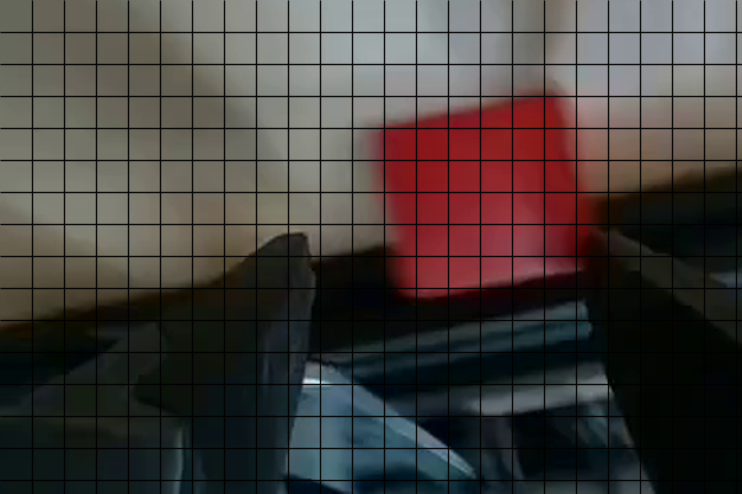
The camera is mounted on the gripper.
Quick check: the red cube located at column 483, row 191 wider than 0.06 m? No.
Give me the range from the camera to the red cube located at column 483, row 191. 0.112 m.
